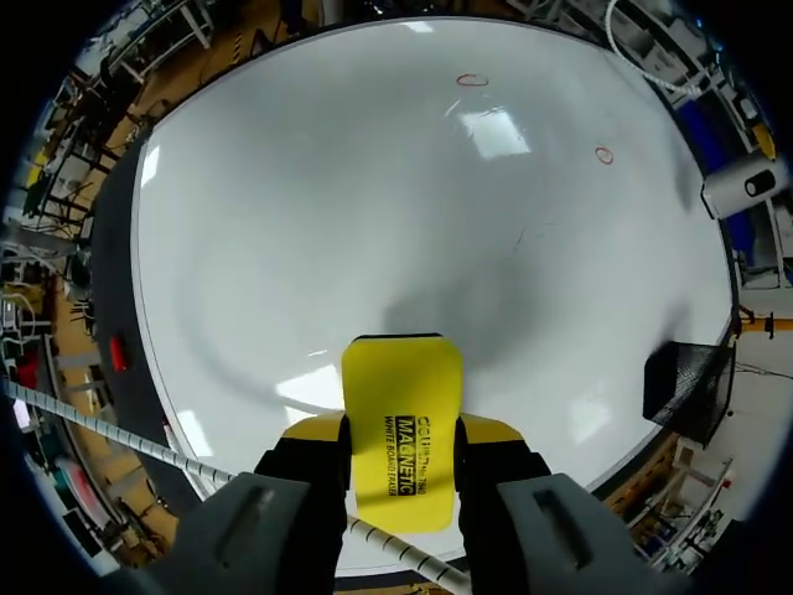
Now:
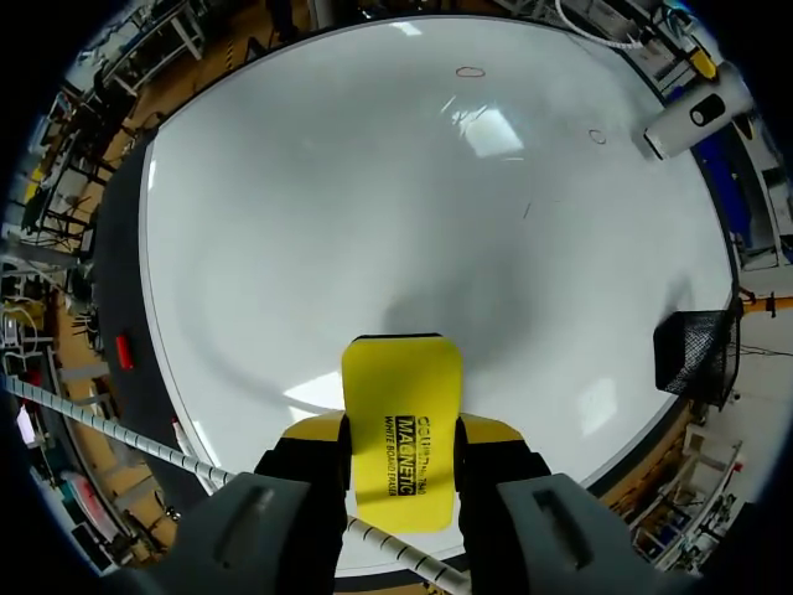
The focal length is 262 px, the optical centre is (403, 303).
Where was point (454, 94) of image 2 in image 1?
[459, 98]
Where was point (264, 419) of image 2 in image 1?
[258, 419]
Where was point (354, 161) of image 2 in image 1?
[356, 164]
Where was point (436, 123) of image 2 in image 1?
[441, 126]
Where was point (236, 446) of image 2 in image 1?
[230, 446]
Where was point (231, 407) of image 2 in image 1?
[225, 406]
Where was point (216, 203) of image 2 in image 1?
[214, 201]
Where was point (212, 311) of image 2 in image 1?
[208, 311]
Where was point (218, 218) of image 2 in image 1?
[216, 216]
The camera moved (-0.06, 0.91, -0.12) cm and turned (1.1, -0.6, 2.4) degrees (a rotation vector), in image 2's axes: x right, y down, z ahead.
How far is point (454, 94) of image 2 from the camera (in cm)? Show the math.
In image 1: (459, 98)
Lens distortion: too large to triangulate
Depth by eye ≈ 17.7 cm
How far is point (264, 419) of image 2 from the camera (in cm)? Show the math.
In image 1: (258, 419)
Lens distortion: too large to triangulate
Depth by eye ≈ 16.1 cm
